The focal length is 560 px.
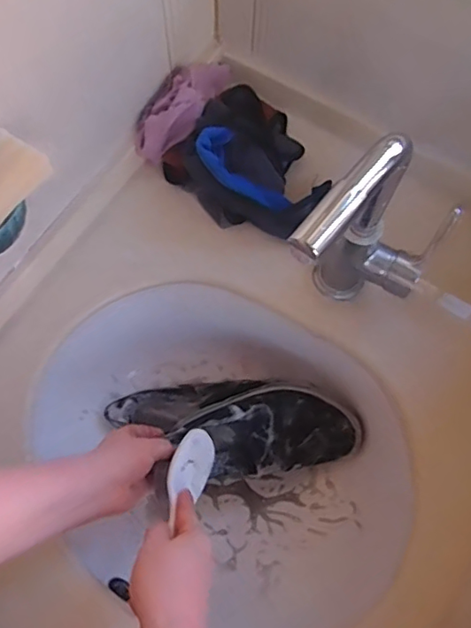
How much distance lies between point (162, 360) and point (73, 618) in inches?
12.55

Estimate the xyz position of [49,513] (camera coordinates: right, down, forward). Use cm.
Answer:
(-15.4, 16.5, 45.8)

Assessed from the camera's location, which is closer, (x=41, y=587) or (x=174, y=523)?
(x=174, y=523)

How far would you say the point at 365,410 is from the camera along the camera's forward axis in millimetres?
712

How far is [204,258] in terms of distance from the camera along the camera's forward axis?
655 millimetres

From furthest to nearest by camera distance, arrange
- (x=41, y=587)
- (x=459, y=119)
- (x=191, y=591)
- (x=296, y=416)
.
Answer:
(x=296, y=416), (x=459, y=119), (x=41, y=587), (x=191, y=591)

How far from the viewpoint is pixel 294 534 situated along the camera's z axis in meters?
0.676

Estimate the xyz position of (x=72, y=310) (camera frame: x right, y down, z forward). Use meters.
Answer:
(-0.184, -0.003, 0.632)

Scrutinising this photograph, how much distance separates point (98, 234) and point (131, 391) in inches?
7.94

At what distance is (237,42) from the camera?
0.695 m

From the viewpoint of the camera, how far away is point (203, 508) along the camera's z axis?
692 millimetres

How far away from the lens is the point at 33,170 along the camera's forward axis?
17.80 inches

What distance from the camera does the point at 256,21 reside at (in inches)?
26.03

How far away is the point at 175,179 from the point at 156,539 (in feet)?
1.328

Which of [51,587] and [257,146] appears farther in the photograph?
[257,146]

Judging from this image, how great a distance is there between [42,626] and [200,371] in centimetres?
35.5

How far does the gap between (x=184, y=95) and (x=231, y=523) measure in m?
0.507

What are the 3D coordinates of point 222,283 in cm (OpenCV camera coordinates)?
(-1.5, -3.5, 64.9)

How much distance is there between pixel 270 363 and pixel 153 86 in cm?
37.2

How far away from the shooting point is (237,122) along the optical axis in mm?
628

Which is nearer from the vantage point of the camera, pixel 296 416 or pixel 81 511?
pixel 81 511

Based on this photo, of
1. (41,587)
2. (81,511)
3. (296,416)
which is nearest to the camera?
(81,511)

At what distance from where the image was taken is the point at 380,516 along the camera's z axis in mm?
659
